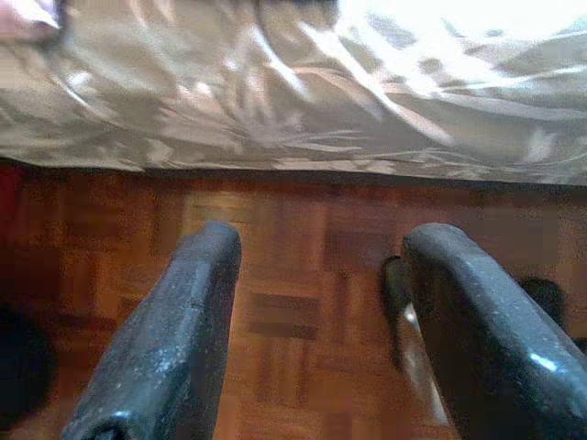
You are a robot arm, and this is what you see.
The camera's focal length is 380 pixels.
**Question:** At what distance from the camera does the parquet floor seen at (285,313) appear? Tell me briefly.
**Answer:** Measured from the camera, the parquet floor seen at (285,313) is 67.8 centimeters away.

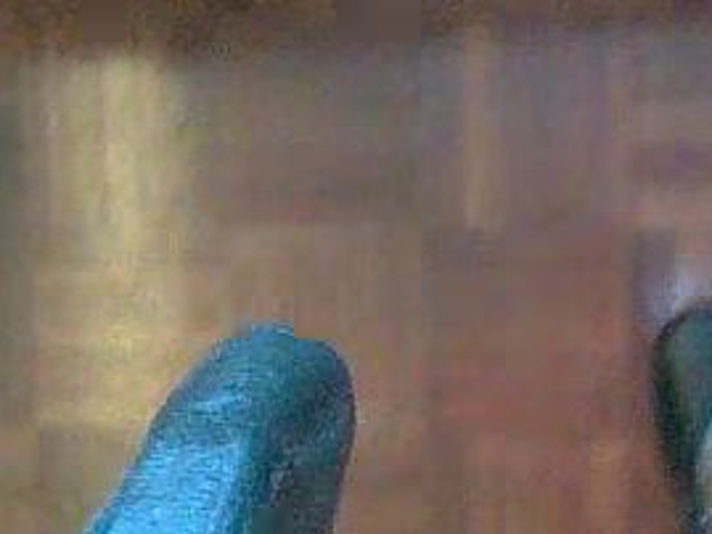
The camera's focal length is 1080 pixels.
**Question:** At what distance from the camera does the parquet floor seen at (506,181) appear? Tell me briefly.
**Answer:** Measured from the camera, the parquet floor seen at (506,181) is 64.1 centimeters away.

